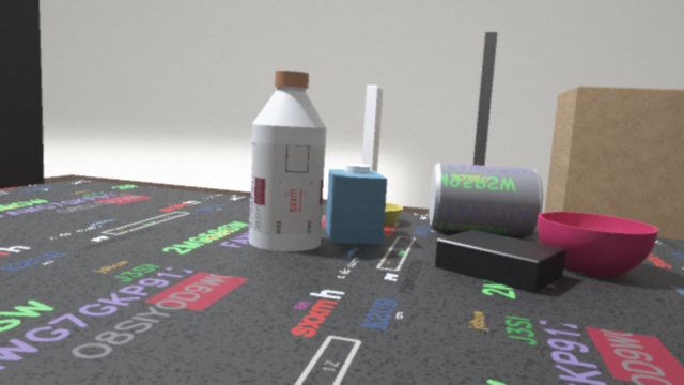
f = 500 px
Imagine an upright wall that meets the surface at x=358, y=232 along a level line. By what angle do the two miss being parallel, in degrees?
around 0°
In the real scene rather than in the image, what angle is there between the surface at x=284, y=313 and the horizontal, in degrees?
around 0°
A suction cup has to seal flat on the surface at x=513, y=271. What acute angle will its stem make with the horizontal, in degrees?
around 0°
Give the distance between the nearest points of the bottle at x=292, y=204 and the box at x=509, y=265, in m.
around 0.108 m
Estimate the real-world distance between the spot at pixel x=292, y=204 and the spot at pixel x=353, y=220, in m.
around 0.071 m
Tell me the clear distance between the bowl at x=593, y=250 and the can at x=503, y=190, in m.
around 0.039 m
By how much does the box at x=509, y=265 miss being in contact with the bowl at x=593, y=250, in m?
around 0.008 m
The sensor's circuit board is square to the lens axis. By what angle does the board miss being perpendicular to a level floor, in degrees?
around 8°
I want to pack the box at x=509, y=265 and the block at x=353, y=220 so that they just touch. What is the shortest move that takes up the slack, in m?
around 0.074 m
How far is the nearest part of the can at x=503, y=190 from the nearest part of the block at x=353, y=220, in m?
around 0.062 m
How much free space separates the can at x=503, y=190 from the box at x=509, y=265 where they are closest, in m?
around 0.073 m
